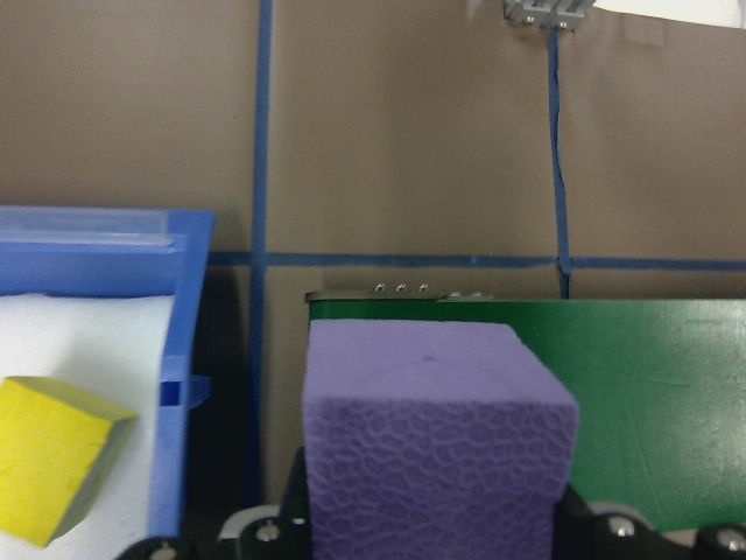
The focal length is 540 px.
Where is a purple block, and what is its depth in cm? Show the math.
Position in the image: (441, 431)
Edge pixels: (305, 439), (575, 439)
Apparent size = 575 - 305 = 270 px
Physical size ≈ 6.1 cm
Distance = focal length · physical size / apparent size = 540 · 6.1 / 270 = 12.2 cm
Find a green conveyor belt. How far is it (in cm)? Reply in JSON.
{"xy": [654, 370], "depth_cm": 37.2}
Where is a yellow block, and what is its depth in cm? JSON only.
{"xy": [63, 434], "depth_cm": 26.6}
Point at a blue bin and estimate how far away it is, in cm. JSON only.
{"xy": [110, 261], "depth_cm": 31.7}
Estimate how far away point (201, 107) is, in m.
0.399
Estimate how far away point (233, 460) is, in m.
0.362
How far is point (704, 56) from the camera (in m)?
0.501
